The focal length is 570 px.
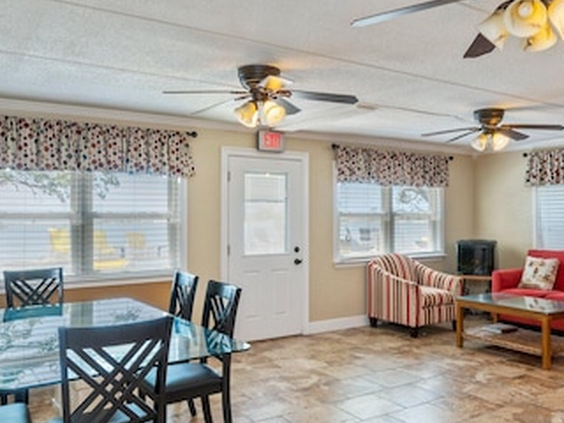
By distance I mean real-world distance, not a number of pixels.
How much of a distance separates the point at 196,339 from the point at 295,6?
172 cm

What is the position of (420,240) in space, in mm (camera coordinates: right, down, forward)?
(1816, 384, 7273)

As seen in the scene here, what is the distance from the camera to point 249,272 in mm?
5934

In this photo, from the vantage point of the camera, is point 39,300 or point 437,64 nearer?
point 437,64

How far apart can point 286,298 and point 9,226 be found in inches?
108

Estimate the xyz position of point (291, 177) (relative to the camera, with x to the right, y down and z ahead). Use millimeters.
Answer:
(121, -366, 6210)

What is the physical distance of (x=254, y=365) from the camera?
499cm

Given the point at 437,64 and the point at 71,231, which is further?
the point at 71,231

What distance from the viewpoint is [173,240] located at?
556 centimetres

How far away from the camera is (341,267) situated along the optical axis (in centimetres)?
652

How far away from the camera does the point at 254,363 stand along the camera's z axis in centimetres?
505

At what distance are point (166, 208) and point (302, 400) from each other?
2392 millimetres

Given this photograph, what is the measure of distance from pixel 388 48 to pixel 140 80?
178 cm

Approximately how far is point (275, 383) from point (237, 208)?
2.01 meters

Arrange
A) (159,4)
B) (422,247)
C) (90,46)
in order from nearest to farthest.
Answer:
1. (159,4)
2. (90,46)
3. (422,247)

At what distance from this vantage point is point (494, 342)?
16.9 ft

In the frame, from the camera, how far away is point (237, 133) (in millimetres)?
5858

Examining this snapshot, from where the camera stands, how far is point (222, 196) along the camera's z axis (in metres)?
5.77

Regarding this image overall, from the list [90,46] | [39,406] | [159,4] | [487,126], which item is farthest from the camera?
[487,126]

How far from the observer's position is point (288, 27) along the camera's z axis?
2898 mm

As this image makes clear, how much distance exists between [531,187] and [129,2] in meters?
5.77

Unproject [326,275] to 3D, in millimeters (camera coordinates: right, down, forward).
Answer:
(524, 738, 6427)

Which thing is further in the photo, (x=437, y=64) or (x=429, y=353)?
(x=429, y=353)
